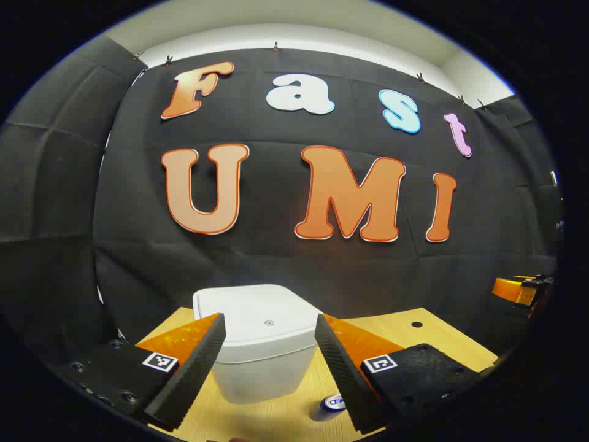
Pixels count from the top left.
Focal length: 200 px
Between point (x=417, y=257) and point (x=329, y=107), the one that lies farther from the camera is point (x=417, y=257).
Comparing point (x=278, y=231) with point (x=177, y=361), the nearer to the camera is point (x=177, y=361).
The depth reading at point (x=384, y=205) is 61.0 centimeters.
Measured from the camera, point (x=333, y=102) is 58.0 centimeters away.
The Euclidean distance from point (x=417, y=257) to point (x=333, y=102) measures 72.7 centimeters.
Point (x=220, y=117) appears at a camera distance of 56.1 centimeters.
